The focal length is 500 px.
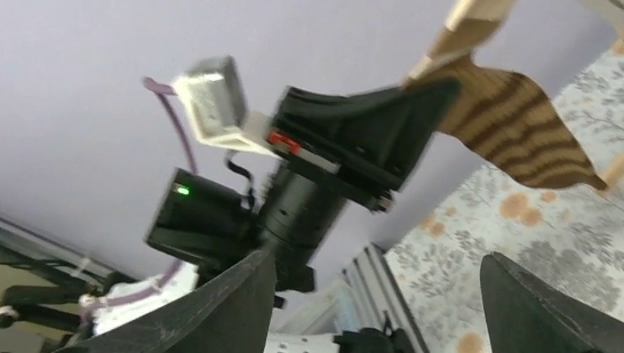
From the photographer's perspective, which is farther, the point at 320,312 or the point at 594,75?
the point at 320,312

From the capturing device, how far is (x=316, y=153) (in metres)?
0.325

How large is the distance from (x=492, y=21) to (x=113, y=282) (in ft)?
2.297

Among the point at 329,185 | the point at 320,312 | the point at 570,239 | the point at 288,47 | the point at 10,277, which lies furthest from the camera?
the point at 320,312

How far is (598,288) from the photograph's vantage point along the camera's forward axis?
1.777 ft

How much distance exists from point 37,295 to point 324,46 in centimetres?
58.3

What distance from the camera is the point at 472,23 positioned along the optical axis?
0.290 m

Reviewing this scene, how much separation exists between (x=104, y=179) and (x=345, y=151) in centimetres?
54.6

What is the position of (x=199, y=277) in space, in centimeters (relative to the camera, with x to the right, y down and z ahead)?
(-8.8, 8.1, 40.8)

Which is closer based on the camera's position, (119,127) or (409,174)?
(409,174)

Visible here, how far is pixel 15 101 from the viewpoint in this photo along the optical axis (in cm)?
70.0

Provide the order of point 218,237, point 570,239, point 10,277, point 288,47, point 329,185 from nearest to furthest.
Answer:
point 329,185
point 218,237
point 570,239
point 288,47
point 10,277

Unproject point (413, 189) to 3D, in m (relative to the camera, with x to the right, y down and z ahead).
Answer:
(0.183, 0.023, 0.874)

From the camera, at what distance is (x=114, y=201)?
79.2 cm

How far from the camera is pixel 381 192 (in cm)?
33.9

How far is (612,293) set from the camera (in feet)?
1.725

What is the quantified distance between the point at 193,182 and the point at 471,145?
0.686 ft

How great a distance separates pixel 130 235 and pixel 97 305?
10.57 inches

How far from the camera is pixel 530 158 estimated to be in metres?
0.377

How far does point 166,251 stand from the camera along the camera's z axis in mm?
373

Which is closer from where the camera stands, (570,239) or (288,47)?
(570,239)

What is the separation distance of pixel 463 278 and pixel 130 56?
55.3 cm

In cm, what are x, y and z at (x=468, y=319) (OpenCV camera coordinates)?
(21.8, 20.0, 66.0)
